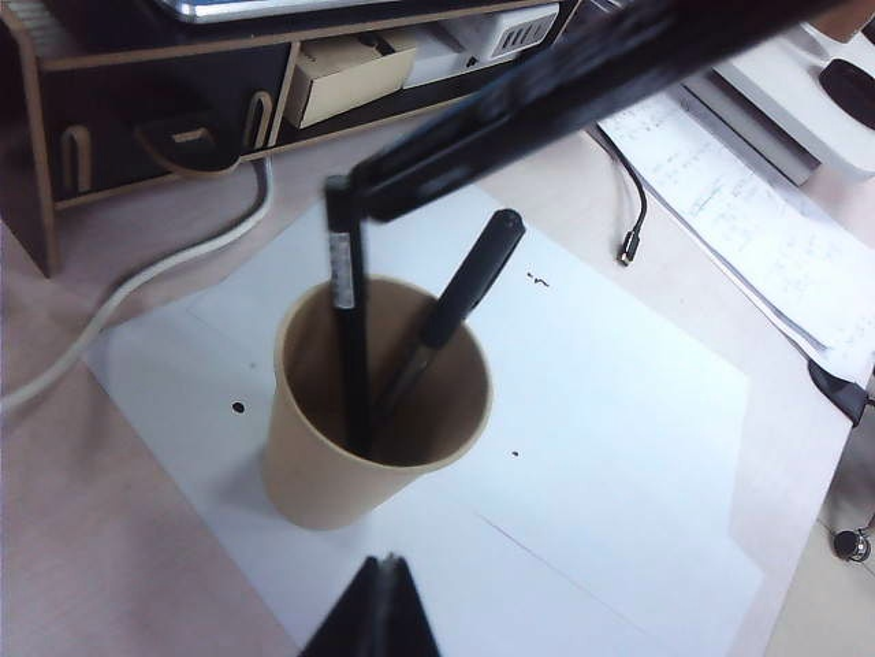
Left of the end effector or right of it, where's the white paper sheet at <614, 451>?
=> Confirmed: right.
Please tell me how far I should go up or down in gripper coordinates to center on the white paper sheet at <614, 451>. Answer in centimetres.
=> Shift 15.0 centimetres down.
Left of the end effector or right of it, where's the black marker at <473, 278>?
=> Confirmed: right.
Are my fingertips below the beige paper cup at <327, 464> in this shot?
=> Yes.
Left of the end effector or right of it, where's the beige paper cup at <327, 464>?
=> Confirmed: left.
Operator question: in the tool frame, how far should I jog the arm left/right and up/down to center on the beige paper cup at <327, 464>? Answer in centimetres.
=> Move the gripper 3.0 centimetres left and 5.1 centimetres down.
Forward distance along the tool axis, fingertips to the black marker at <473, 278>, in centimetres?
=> 12.6 centimetres from the fingertips.
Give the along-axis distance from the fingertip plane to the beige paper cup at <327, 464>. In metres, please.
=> 0.084 metres ahead.
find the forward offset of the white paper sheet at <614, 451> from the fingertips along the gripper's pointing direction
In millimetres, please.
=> 210 millimetres from the fingertips.
